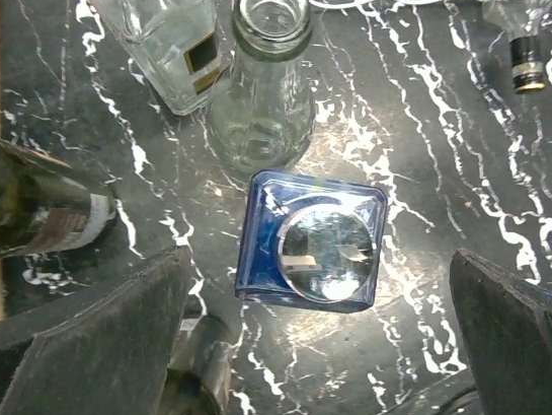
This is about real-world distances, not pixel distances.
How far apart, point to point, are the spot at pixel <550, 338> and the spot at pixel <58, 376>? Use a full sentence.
The Euclidean distance from the spot at pixel <550, 338> to the spot at pixel <58, 376> measures 9cm.
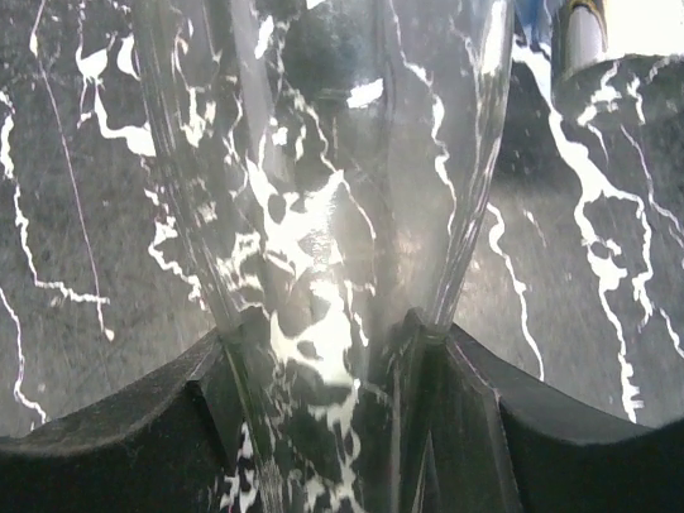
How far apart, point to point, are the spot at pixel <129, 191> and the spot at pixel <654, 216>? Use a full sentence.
The Euclidean distance from the spot at pixel <129, 191> to the spot at pixel <654, 216> measures 16cm.
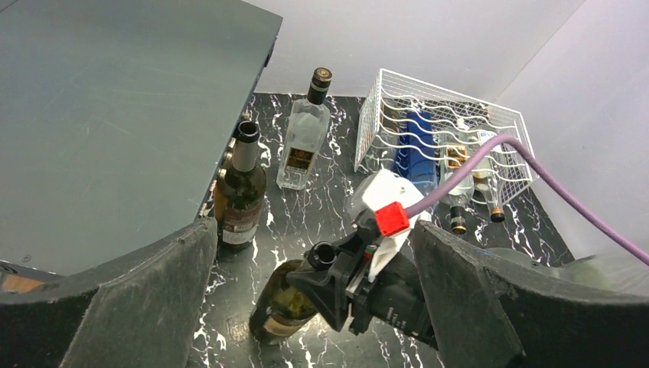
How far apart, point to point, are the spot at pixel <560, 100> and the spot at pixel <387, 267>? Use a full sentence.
The Euclidean distance from the spot at pixel <560, 100> to the spot at pixel <387, 267> measures 85cm.
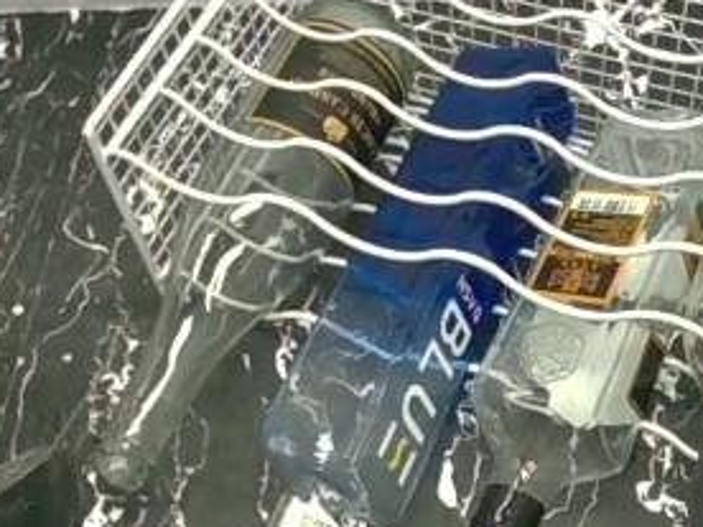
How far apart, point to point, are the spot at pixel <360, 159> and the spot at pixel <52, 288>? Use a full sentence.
The Euclidean distance from the spot at pixel <360, 159> to the spot at pixel <52, 288> measures 20cm.
